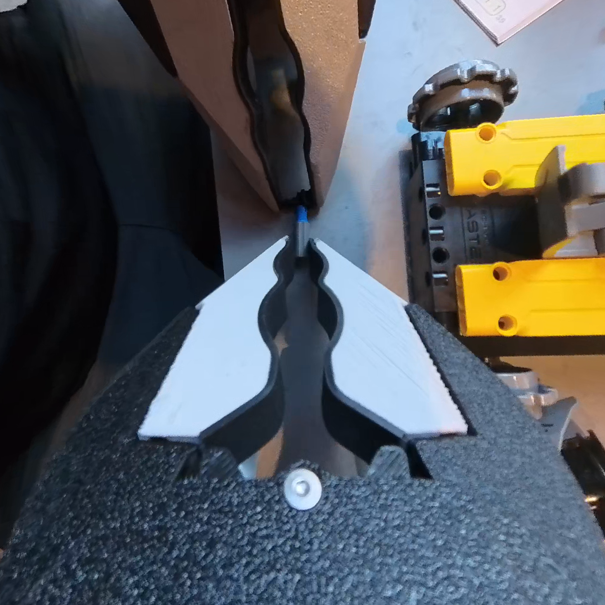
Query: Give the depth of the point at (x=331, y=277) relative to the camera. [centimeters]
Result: Roughly 10.8 centimeters.
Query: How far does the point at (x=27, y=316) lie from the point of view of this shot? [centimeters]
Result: Around 19.4 centimeters.
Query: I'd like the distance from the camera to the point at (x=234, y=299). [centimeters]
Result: 9.9 centimeters or so.
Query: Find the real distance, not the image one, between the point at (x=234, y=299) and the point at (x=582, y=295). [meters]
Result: They're about 0.108 meters apart.
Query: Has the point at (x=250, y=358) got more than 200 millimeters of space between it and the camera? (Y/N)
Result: N.
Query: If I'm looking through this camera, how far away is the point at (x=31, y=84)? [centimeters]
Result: 26.6 centimeters or so.
